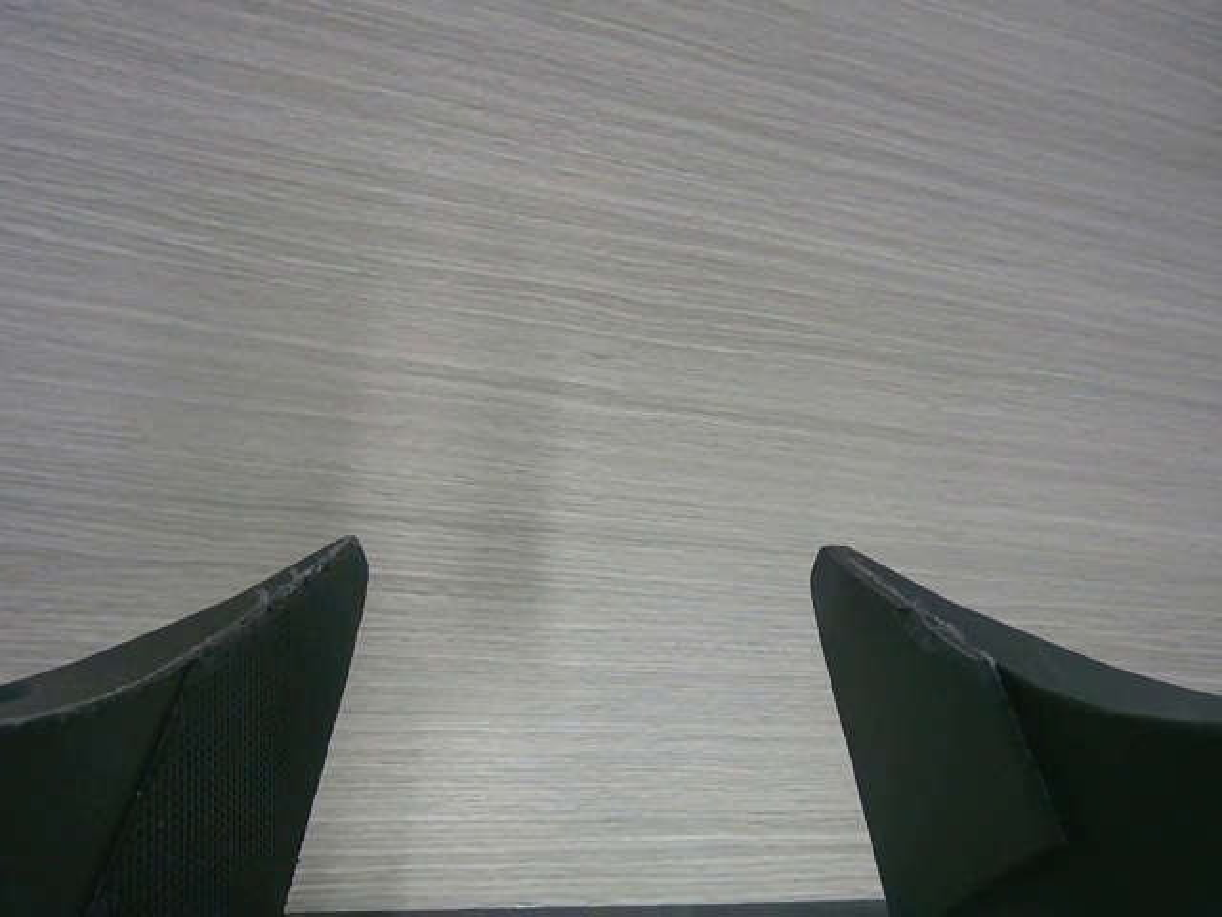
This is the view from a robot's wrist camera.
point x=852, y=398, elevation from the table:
0 mm.
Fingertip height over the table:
191 mm.
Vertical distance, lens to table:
337 mm.
